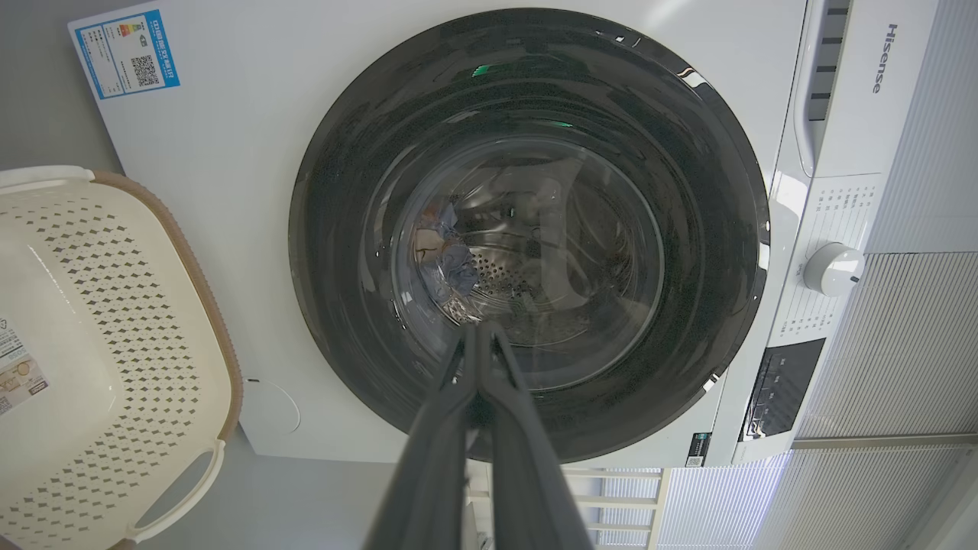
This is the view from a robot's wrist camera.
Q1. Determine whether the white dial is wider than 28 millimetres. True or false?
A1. true

